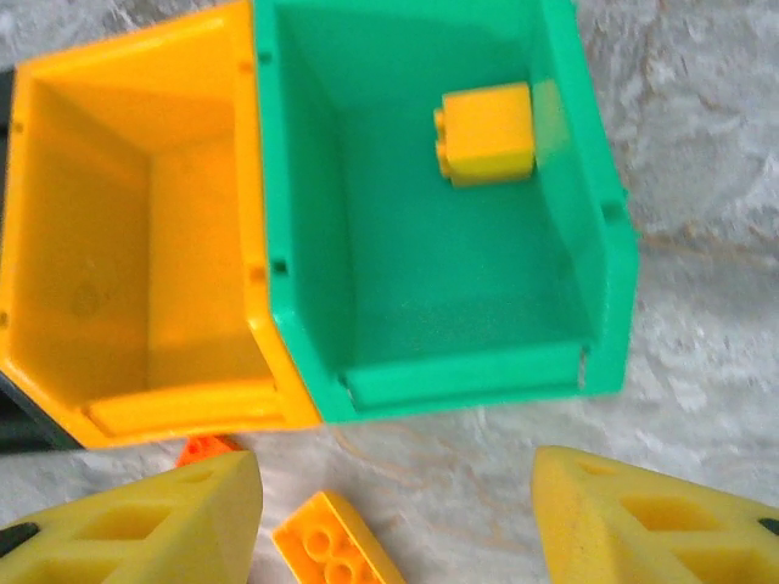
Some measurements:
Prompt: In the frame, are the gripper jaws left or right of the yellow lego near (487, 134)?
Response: left

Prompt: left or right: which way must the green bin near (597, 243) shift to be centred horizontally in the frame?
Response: left

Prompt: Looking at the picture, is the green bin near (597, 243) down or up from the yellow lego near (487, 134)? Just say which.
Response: down

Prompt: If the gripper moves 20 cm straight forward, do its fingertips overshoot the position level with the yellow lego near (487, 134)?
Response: yes

